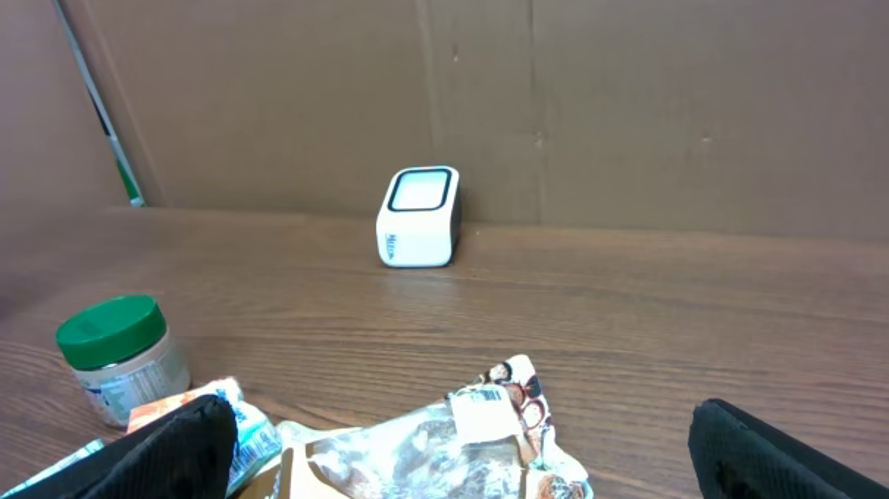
Prompt: How much left-right adjustment before the fingers are lined up with the green-lidded jar at x=122, y=355?
Response: 251 millimetres to the left

Prompt: How much farther forward along the gripper's axis is the green-lidded jar at x=122, y=355 than the fingertips?
Response: Roughly 206 millimetres

